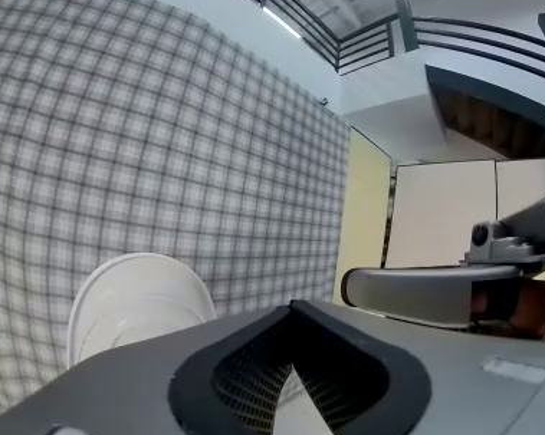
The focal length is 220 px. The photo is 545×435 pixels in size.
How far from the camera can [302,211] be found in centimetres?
104.2

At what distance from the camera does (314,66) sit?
1.952 meters

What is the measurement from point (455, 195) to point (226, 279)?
1828 mm

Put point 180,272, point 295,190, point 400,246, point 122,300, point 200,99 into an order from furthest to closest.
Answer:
point 400,246
point 295,190
point 200,99
point 180,272
point 122,300

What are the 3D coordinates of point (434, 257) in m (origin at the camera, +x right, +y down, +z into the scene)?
(1.315, 0.361, 1.527)

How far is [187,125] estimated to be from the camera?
64.4 centimetres

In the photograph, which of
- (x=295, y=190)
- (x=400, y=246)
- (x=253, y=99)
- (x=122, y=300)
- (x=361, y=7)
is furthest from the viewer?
(x=361, y=7)

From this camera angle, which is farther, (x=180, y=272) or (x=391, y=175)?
(x=391, y=175)

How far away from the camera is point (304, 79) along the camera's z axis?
1.874m

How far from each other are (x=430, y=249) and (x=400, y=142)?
65.93 inches

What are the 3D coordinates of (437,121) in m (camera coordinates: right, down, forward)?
(1.854, -1.032, 1.908)

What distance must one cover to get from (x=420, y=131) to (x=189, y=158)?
8.829 ft

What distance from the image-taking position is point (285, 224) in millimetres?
976

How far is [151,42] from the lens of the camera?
52.5cm

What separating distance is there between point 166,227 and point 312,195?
70.7cm

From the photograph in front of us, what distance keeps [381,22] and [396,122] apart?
1.365 metres

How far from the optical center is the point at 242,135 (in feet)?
2.570

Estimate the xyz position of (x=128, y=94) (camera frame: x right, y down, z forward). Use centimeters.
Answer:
(-43.8, -36.0, 52.2)

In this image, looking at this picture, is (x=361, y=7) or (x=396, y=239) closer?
(x=396, y=239)

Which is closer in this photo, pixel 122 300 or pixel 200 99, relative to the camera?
pixel 122 300

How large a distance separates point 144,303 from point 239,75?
820 millimetres

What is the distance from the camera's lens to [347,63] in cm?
230.4

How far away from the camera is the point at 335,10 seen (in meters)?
2.405
